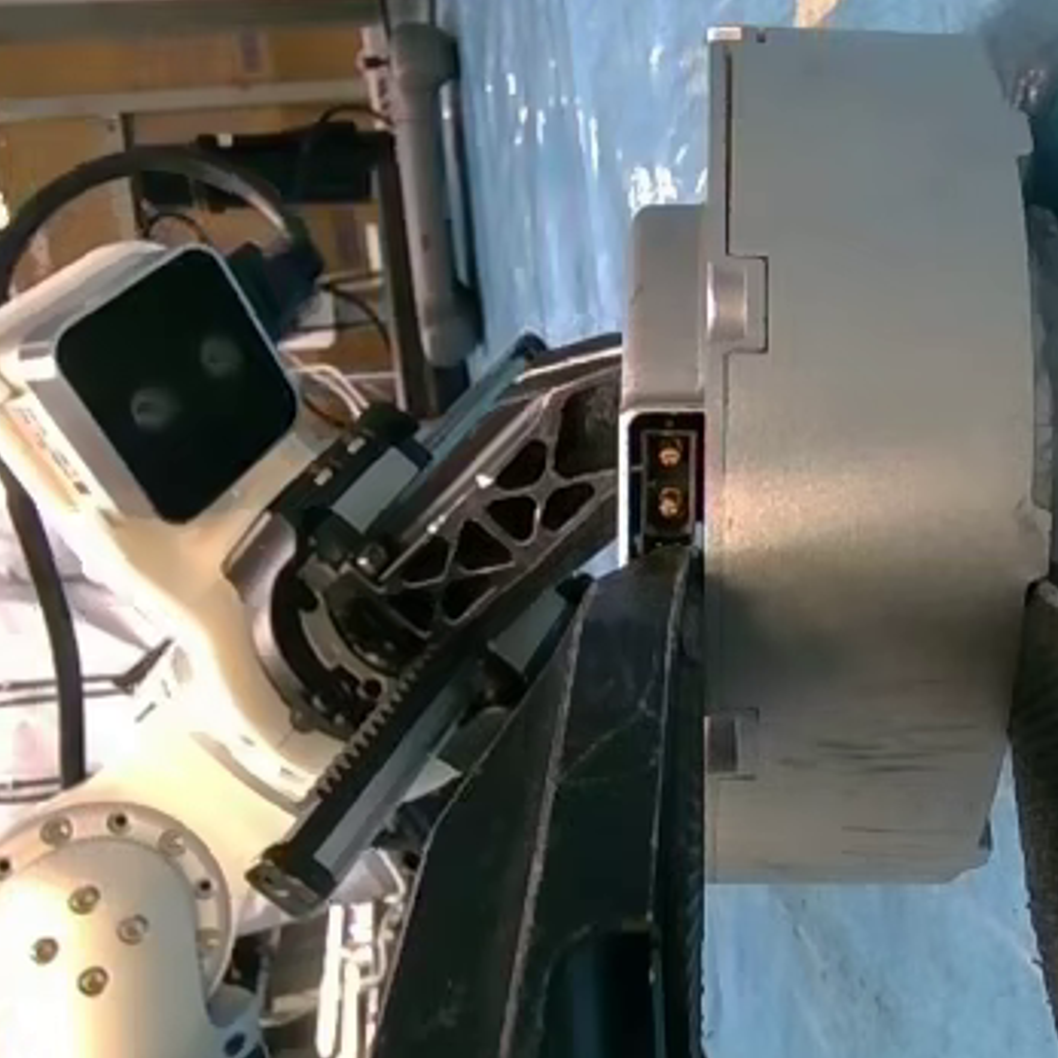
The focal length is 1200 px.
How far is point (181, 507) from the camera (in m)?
0.209
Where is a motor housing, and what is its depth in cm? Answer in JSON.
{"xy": [858, 461], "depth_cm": 9.0}
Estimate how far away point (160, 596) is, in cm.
20.7
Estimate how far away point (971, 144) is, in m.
0.098
